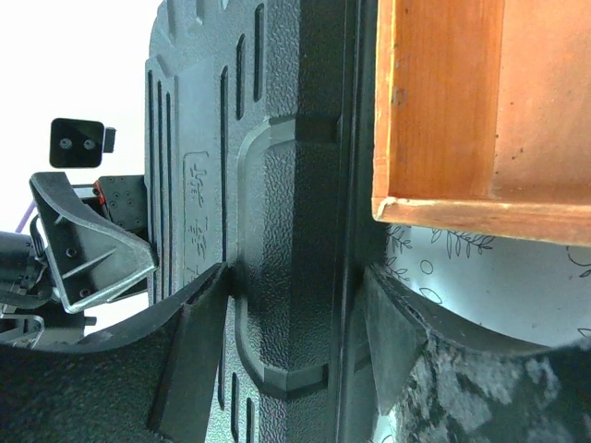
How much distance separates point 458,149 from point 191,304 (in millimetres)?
88

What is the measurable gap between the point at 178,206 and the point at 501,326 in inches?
6.48

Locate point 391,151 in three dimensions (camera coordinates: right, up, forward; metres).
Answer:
(0.024, 0.019, 0.093)

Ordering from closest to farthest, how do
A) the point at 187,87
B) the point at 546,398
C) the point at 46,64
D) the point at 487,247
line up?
1. the point at 546,398
2. the point at 487,247
3. the point at 187,87
4. the point at 46,64

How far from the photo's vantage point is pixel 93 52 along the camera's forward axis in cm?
60.7

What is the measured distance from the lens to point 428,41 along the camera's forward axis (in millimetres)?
95

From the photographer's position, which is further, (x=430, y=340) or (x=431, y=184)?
(x=431, y=184)

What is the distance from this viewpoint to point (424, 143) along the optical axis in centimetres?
9.8

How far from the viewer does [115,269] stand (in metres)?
0.225

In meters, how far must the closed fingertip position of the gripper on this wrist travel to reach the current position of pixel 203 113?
0.085

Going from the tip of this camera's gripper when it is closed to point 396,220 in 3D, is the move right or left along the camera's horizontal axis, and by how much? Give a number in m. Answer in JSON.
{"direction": "right", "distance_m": 0.025}

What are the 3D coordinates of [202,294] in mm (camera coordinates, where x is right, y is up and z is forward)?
(-29, -21, 107)

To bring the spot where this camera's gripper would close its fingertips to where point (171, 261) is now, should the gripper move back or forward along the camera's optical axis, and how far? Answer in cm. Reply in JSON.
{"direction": "forward", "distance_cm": 7.1}

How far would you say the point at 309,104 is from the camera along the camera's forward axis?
113mm

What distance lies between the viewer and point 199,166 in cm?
17.5

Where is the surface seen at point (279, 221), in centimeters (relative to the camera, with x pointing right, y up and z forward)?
(-0.6, 0.1, 11.9)

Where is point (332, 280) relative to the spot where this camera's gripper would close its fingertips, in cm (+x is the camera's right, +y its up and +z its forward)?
(1.2, 0.0, -2.4)

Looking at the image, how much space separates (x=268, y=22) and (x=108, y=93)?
640 mm

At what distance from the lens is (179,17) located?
180 mm

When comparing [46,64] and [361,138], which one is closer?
[361,138]

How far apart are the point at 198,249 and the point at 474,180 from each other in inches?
5.13

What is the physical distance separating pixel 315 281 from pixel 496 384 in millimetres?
90

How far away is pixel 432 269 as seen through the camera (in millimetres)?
141

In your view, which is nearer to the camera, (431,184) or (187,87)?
(431,184)

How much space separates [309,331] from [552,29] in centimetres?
11.5

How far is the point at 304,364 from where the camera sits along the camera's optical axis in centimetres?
12.4

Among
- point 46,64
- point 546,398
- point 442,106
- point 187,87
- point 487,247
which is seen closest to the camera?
point 546,398
